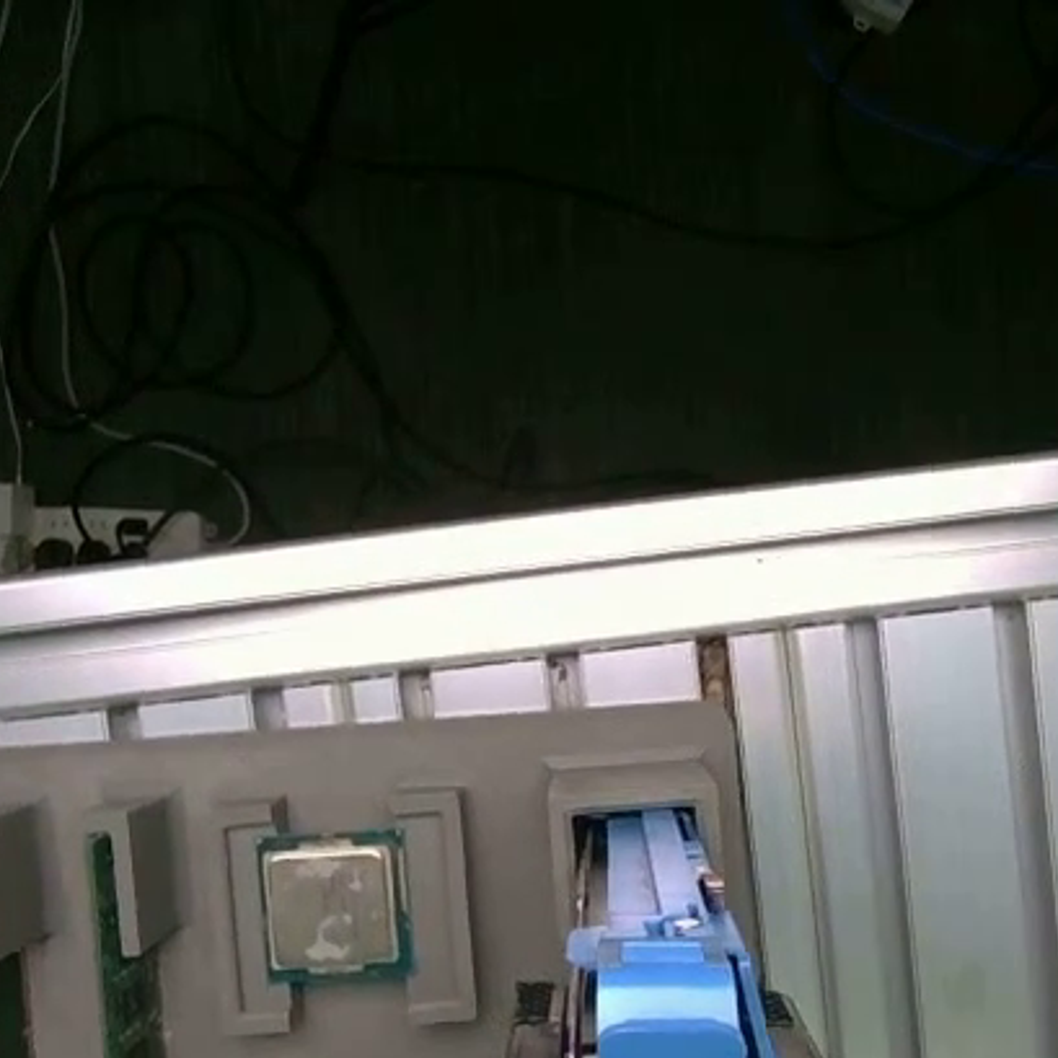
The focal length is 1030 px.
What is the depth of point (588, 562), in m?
0.273
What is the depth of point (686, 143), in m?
1.087
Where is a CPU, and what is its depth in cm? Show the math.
Position in the image: (334, 909)
Edges: (261, 910), (403, 903)
Size in the image = sqrt((403 - 261)^2 + (910 - 903)^2) = 142 px
Real size: about 3.6 cm
Depth = focal length * real size / size in the image = 1030 * 3.6 / 142 = 26.1 cm
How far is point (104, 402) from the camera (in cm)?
110.5
